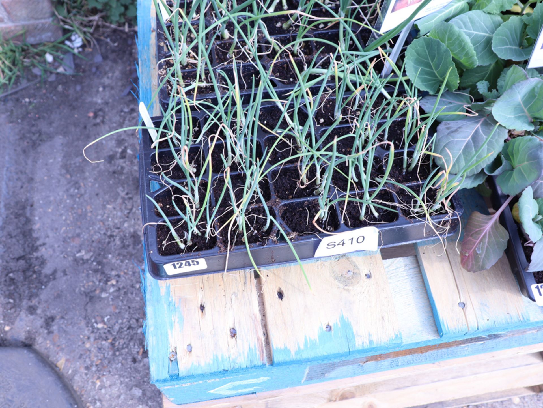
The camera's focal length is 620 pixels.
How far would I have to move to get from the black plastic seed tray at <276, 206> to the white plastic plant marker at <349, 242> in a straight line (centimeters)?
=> The distance is about 7.4 cm.
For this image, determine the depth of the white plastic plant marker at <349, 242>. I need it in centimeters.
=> About 56.1 cm from the camera.
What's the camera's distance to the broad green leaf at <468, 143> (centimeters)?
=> The depth is 57.5 cm.
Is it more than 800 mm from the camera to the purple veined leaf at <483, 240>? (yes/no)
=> no
